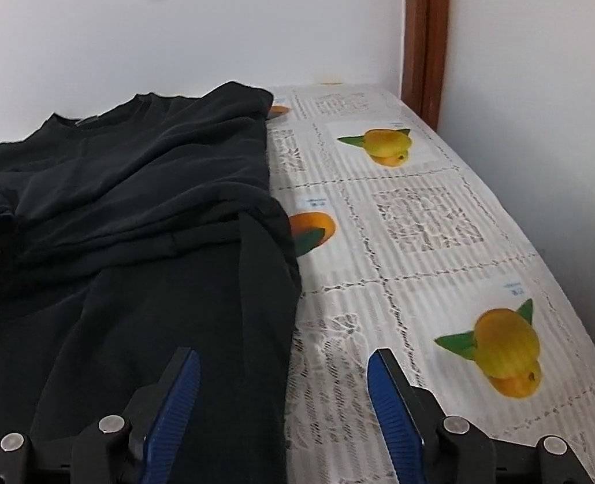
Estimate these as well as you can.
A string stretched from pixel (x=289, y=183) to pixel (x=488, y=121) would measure 27 cm.
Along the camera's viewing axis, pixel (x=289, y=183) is 32 cm out.
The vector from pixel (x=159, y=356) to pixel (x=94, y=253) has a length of 12 cm.
